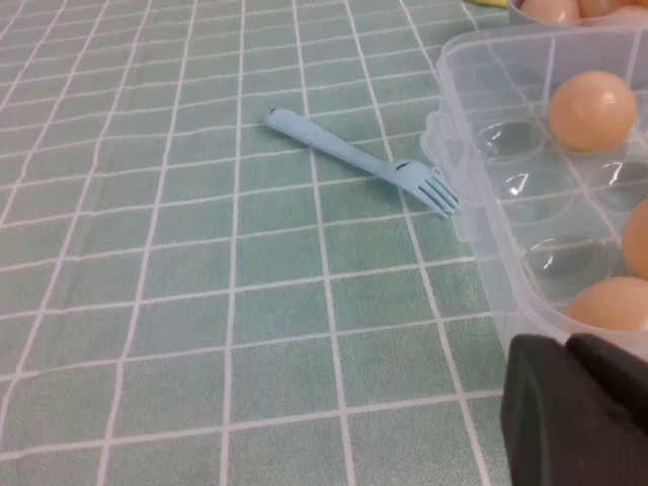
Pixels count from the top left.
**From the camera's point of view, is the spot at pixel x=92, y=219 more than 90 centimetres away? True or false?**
false

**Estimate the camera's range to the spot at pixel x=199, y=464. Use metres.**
0.253 metres

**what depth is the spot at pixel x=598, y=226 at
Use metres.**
0.327 metres

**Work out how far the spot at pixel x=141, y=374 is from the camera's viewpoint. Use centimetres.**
29.2 centimetres

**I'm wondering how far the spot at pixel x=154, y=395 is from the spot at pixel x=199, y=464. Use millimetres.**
45 millimetres

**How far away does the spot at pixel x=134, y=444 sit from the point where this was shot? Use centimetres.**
26.4 centimetres

